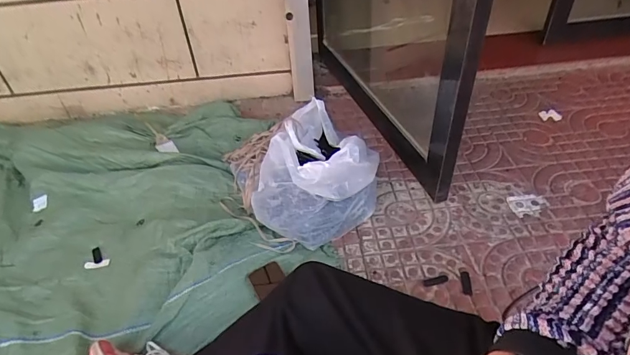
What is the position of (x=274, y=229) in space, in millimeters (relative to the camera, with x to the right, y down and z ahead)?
(-101, 131, 985)

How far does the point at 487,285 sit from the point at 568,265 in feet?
2.063

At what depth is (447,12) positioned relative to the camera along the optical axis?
2.403m

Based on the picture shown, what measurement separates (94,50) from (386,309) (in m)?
1.266

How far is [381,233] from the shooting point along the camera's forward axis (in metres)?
1.008

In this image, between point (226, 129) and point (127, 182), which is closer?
point (127, 182)

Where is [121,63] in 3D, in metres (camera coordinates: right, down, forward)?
(-0.655, -0.386, 1.320)

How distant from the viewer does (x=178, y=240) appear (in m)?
0.963

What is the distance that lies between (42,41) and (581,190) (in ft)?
5.626

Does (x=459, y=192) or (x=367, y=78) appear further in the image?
(x=367, y=78)

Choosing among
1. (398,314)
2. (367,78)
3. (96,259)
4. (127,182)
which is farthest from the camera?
(367,78)

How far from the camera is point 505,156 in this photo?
4.168ft

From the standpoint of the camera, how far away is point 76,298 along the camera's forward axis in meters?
0.896

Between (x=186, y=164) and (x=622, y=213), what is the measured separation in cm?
102.4

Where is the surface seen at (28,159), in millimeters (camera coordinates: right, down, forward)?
(-867, -54, 1182)

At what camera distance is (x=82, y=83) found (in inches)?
53.77

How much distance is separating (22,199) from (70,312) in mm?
489

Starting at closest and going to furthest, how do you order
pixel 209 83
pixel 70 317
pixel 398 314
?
pixel 398 314, pixel 70 317, pixel 209 83

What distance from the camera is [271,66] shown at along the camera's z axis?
4.670ft

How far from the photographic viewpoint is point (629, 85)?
1621mm

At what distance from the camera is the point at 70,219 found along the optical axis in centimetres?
107.1

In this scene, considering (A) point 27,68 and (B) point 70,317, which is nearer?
(B) point 70,317

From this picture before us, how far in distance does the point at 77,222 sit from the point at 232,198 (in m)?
0.419
